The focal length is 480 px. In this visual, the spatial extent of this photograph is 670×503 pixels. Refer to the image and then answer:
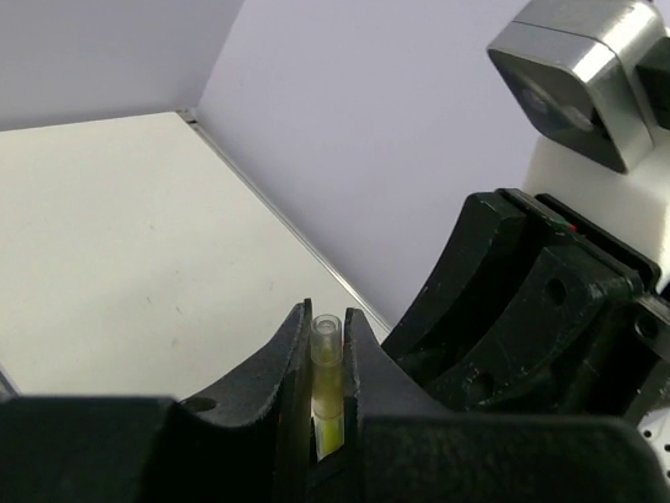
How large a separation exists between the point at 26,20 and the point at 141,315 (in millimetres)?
359

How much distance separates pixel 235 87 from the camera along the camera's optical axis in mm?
854

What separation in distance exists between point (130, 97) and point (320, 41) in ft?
1.020

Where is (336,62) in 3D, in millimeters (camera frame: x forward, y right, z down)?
(743, 2, -290)

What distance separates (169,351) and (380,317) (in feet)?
1.201

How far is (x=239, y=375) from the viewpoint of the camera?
0.090 m

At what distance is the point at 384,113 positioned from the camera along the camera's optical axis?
2.396 ft

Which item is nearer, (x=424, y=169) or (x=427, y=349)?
(x=427, y=349)

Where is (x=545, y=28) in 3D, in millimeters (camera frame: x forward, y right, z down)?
(122, 54, -57)

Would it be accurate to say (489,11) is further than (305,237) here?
No

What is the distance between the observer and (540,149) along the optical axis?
6.19 inches

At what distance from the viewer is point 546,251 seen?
0.125m

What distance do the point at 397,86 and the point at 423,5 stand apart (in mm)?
111

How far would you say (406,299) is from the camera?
0.816 meters

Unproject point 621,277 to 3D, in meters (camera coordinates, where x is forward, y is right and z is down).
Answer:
(0.119, 0.073, 0.007)

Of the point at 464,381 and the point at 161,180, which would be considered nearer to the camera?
the point at 464,381

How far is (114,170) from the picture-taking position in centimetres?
69.2

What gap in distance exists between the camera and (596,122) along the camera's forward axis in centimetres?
11.8

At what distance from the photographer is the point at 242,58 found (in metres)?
0.827

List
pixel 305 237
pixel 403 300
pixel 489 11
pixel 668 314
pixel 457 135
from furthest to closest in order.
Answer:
pixel 305 237 → pixel 403 300 → pixel 457 135 → pixel 489 11 → pixel 668 314

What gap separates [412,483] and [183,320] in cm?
59.7

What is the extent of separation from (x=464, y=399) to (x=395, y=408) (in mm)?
69

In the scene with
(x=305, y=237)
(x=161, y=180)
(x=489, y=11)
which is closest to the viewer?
(x=489, y=11)
